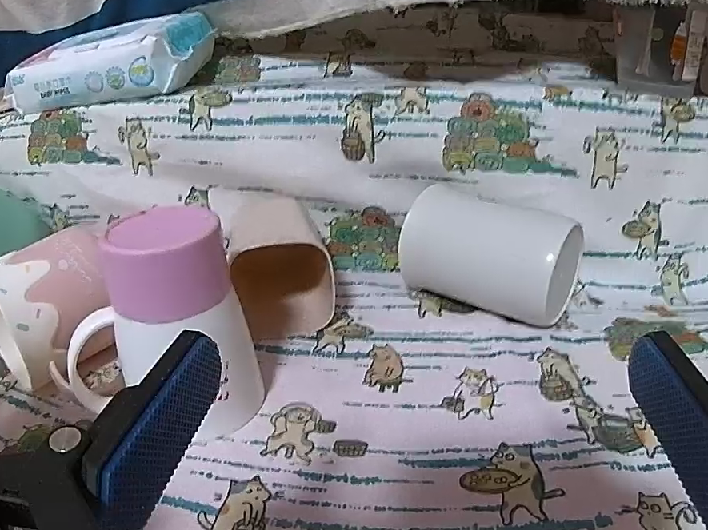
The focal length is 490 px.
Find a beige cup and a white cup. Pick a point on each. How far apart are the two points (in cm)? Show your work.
Beige cup: at (283, 268), depth: about 35.6 cm
White cup: at (491, 265), depth: about 31.4 cm
Difference across the image: about 15.0 cm
Depth difference = 35.6 - 31.4 = 4.2 cm
Straight-line distance = sqrt(difference across the image^2 + depth difference^2) = sqrt(15.0^2 + 4.2^2) = 15.6 cm
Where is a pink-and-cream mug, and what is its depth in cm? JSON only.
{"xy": [35, 292], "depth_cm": 20.6}
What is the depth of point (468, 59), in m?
0.463
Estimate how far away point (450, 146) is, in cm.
37.7
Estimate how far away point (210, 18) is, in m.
0.433
